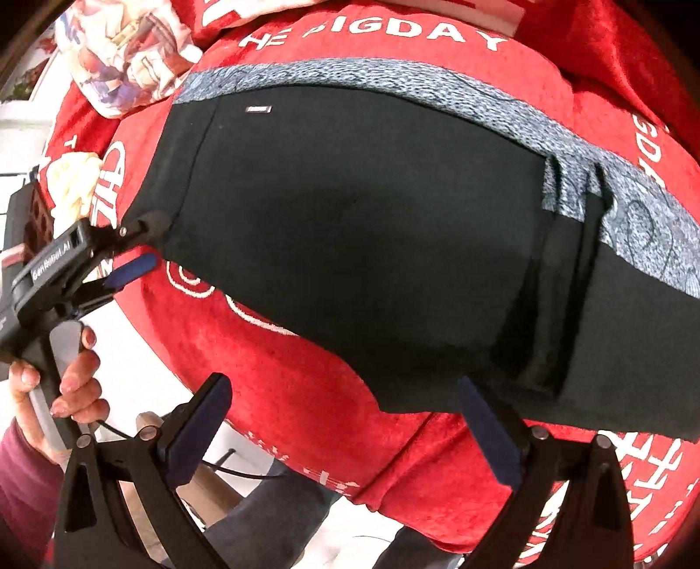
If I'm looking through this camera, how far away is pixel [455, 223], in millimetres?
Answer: 137 mm
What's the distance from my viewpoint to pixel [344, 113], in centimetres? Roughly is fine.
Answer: 14 cm
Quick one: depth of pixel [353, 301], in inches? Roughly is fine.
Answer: 6 in
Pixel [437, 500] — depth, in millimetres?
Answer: 173 mm
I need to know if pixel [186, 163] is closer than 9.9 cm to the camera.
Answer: no
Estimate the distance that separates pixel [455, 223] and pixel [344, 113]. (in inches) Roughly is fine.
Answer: 4 in
